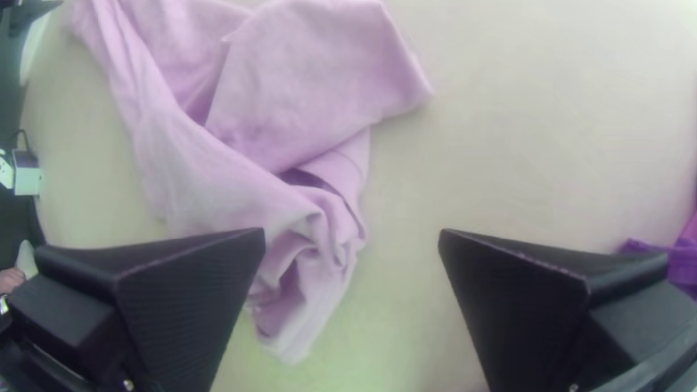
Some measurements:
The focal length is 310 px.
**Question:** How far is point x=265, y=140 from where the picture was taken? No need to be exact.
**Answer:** 164 mm.

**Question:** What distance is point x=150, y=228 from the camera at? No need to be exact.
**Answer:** 230 mm.

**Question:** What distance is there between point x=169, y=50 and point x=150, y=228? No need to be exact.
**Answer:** 156 mm.

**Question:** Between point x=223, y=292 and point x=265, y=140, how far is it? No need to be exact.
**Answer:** 104 mm.

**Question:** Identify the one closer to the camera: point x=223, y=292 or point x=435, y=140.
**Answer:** Point x=223, y=292.

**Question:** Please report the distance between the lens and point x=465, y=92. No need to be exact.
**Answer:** 155 mm.

